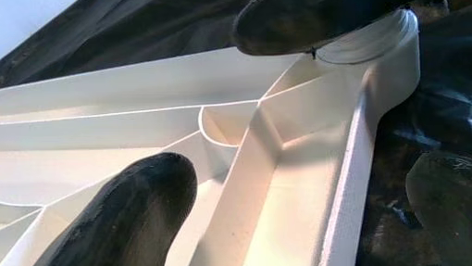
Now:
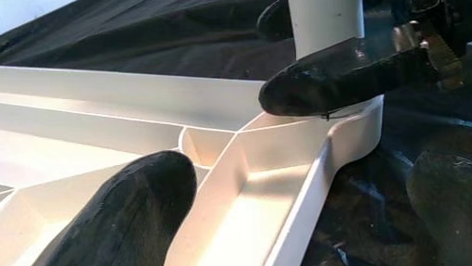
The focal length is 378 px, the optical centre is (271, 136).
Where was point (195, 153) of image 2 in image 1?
[220, 132]
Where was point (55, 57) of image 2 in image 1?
[58, 68]
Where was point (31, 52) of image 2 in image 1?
[35, 68]
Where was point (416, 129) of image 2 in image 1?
[455, 58]
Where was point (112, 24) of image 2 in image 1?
[107, 22]
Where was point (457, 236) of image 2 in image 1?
on the gripper
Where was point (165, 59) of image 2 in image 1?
[166, 45]
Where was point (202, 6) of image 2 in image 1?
out of view
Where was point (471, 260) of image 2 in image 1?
on the gripper
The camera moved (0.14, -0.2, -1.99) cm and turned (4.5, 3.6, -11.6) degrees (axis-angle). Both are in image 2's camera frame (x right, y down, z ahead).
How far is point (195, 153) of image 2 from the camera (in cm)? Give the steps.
In image 1: (220, 132)
Lens distortion: small
Without the rotation = (220, 132) rotated by (-4.5, -3.6, 11.6) degrees = (195, 149)
Shift in y = 149 − 153 = -4 px, too small to triangulate
Estimated depth ≈ 21.7 cm
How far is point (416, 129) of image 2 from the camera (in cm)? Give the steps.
In image 1: (455, 58)
Lens distortion: small
Without the rotation = (455, 58) rotated by (-4.5, -3.6, 11.6) degrees = (434, 125)
Shift in x = 434 − 416 = 18 px
Pixels from centre = 434 − 271 = 163 px
Depth = (focal length × move right − pixels from centre × move ahead) ÷ shift = (378 × 0.14 − 163 × (-1.99)) ÷ 18 = (52.92 − (-324.37)) ÷ 18 = 377.29 ÷ 18 = 21.0 cm
